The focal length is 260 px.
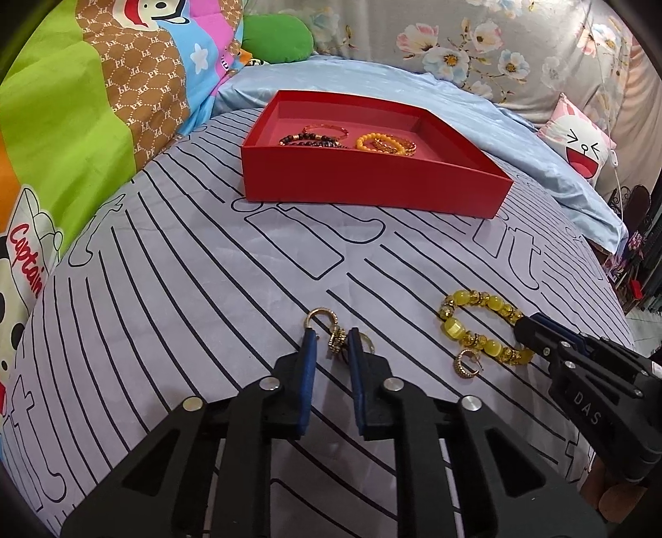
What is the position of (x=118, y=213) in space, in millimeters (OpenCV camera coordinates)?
(-193, -51, 168)

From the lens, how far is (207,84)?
0.329 metres

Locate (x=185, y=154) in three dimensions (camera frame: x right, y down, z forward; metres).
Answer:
(-0.170, -0.134, 0.242)

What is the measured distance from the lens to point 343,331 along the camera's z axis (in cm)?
13.3

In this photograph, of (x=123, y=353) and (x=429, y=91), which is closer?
(x=123, y=353)

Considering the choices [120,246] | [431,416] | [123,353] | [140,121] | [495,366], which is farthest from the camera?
[140,121]

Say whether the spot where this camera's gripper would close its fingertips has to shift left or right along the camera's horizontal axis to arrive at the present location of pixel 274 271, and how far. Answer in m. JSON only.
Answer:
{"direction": "left", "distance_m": 0.034}

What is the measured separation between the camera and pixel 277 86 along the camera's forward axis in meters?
0.378

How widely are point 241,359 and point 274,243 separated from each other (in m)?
0.081

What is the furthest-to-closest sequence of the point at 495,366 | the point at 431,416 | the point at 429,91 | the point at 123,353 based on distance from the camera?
the point at 429,91
the point at 495,366
the point at 123,353
the point at 431,416

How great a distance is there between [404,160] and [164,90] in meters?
0.324

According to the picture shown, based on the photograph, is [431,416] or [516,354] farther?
[516,354]

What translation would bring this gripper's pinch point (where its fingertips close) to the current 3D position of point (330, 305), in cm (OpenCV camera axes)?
(0.0, -1.4, 1.3)

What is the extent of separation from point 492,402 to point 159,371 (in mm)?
184

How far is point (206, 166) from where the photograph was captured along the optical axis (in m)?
0.227

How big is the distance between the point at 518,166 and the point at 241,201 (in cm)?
52.8

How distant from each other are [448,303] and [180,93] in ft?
1.401

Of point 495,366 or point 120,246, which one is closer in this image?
point 495,366

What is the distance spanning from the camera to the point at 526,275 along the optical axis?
180mm

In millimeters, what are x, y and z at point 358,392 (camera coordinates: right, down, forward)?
(9, 41, 78)

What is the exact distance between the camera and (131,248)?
147 millimetres

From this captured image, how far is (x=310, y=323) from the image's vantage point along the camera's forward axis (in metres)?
0.135

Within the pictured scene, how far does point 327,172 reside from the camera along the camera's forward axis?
0.584 ft

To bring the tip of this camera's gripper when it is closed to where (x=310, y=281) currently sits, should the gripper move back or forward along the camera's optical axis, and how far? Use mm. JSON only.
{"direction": "forward", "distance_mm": 21}

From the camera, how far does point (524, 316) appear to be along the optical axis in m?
0.139

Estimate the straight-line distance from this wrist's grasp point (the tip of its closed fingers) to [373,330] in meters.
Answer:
0.024

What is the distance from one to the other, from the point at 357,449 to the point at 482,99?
1.285 metres
